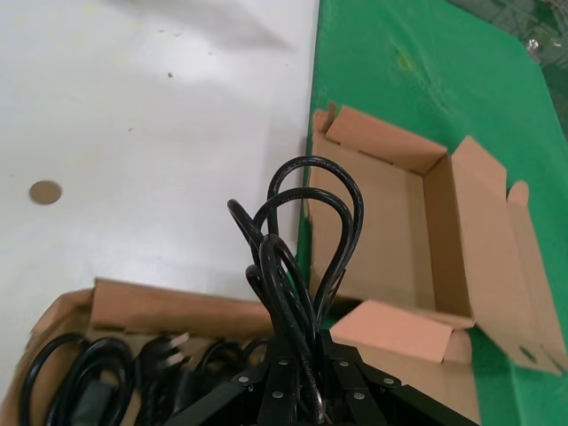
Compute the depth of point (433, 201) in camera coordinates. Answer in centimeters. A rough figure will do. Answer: 49 centimeters.
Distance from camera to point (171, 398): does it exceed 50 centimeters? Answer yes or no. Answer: No.
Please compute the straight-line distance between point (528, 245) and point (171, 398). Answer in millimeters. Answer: 564 millimeters.
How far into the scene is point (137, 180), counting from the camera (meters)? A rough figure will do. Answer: 0.37 meters.
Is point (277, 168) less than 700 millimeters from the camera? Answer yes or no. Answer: Yes.
